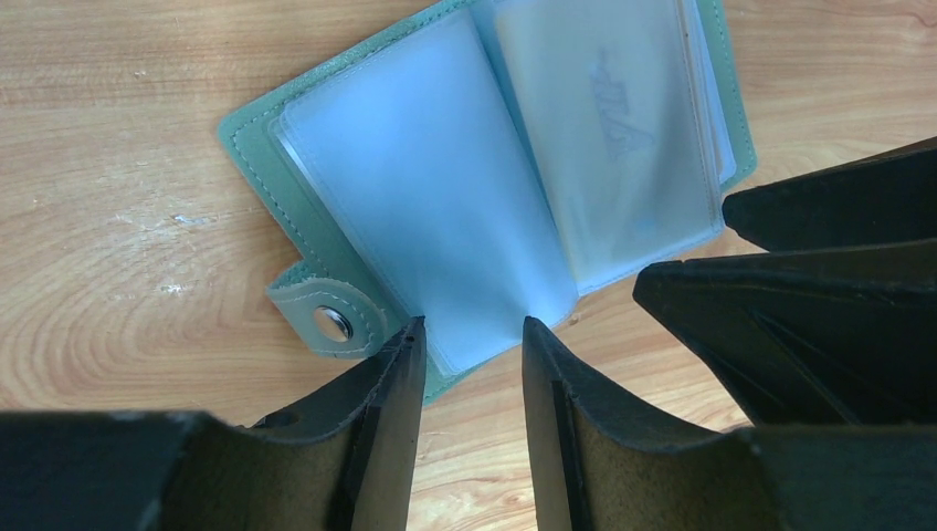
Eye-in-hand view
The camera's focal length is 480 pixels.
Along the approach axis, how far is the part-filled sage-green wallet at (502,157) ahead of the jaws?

About 3.5cm.

